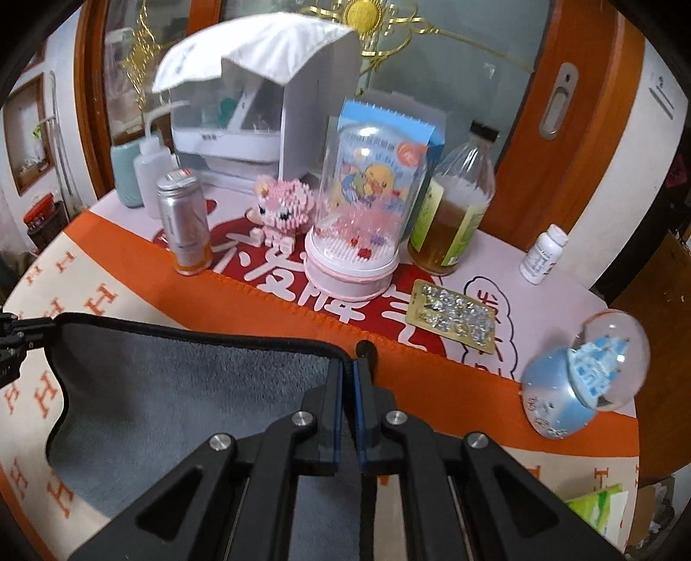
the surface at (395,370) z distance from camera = 0.243 m.
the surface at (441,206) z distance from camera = 0.268 m.
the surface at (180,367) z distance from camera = 0.190 m.
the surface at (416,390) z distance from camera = 0.232 m.
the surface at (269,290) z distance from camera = 0.280 m.
